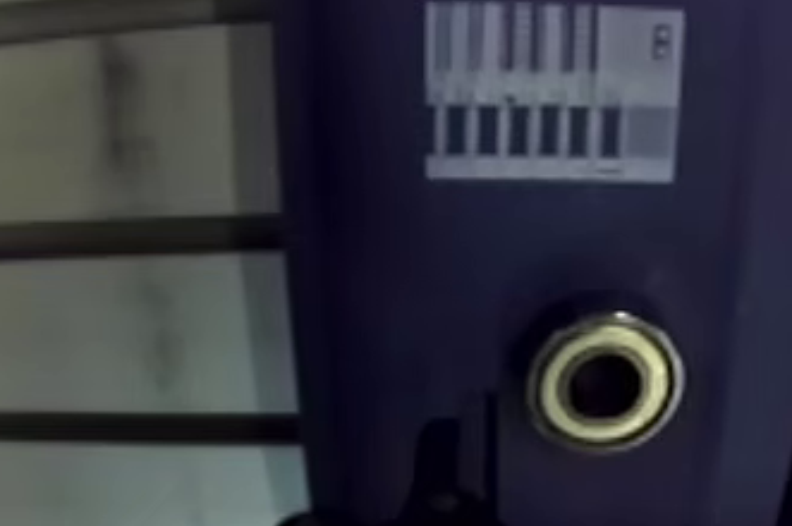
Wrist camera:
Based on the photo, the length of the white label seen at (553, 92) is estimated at 2 inches.
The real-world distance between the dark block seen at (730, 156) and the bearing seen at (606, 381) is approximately 2 inches.
